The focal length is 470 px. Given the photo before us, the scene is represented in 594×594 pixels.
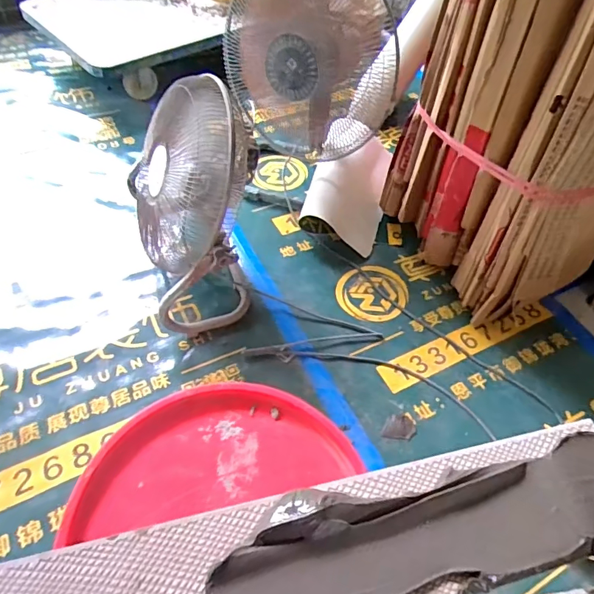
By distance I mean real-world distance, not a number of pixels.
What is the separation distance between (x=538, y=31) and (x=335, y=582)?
0.806 m

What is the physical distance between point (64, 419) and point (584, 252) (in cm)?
109.0

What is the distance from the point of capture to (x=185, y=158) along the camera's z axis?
89.3 cm

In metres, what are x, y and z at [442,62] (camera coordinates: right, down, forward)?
(0.281, -0.453, 0.902)

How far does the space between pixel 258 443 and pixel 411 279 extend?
0.717 meters

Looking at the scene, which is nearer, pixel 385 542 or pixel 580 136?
pixel 385 542

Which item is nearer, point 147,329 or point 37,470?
point 37,470

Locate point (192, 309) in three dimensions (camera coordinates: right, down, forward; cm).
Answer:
(-23.1, 2.8, 103.3)

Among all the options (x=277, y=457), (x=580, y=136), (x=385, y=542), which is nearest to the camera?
(x=385, y=542)

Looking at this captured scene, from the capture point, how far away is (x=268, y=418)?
535 millimetres

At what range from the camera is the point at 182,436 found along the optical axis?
0.521 m

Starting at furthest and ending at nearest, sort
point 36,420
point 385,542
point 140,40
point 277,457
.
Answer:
point 140,40 > point 36,420 > point 277,457 > point 385,542

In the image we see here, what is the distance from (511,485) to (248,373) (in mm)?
554

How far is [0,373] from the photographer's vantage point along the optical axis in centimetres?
90.2

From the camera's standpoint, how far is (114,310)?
1.007 meters

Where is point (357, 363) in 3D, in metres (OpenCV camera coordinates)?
(0.126, 0.137, 0.970)

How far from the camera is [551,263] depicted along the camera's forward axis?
928mm

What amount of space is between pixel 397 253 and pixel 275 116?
607mm

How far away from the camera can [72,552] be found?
0.419m

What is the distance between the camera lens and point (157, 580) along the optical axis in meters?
0.410

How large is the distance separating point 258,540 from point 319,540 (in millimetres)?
57

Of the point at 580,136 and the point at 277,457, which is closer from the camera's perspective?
the point at 277,457

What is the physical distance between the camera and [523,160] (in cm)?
82.5
